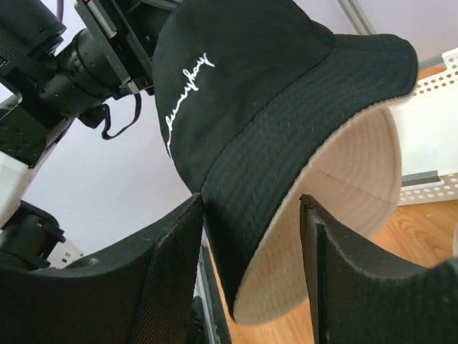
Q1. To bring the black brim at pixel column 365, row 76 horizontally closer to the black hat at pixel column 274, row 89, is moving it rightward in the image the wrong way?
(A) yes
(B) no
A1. (A)

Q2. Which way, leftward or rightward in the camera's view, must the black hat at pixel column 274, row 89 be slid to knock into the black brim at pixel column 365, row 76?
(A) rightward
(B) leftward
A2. (A)

